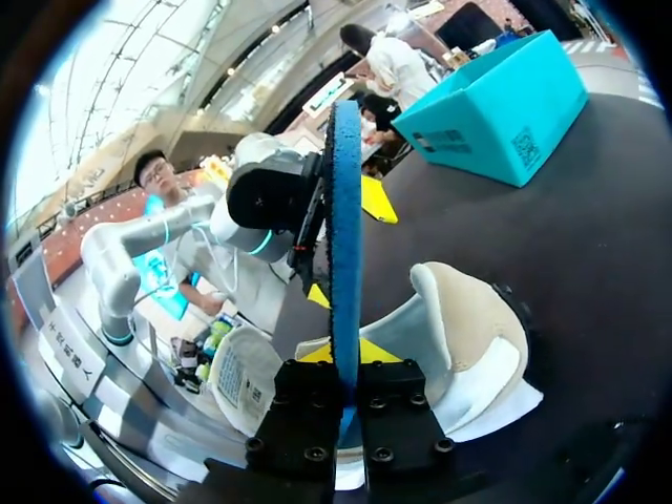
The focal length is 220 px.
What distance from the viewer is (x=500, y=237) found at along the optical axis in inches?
8.02

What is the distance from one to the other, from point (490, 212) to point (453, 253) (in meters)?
0.075

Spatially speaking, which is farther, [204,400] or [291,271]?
[204,400]

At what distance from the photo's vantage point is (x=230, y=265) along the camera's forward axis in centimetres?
81.4

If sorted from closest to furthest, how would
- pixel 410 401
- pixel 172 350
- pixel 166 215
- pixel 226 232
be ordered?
pixel 410 401 → pixel 226 232 → pixel 166 215 → pixel 172 350

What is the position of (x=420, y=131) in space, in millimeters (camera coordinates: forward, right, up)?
(368, 137, 249)

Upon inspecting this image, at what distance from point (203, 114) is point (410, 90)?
19.081 feet

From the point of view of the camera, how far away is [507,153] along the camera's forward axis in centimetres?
18.8

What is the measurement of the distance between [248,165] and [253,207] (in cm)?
4.3

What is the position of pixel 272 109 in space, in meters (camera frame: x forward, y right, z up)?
(5.315, -2.384, 4.526)

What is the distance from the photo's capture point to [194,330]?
176.5 centimetres

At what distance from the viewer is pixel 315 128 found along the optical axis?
5784mm

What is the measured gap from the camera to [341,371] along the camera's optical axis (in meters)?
0.075

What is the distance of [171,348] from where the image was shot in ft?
5.253

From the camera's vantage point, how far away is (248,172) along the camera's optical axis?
0.595 feet

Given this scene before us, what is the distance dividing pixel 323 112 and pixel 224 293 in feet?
21.371

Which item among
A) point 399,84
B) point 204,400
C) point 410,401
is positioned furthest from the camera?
point 204,400

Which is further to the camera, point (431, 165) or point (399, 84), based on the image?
point (399, 84)

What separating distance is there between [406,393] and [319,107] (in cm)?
712.1

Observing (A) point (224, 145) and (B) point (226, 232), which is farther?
(A) point (224, 145)

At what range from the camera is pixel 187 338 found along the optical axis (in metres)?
1.715

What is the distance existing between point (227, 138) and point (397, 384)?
7274mm

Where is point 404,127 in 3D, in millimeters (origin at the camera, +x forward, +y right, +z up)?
(424, 121, 294)
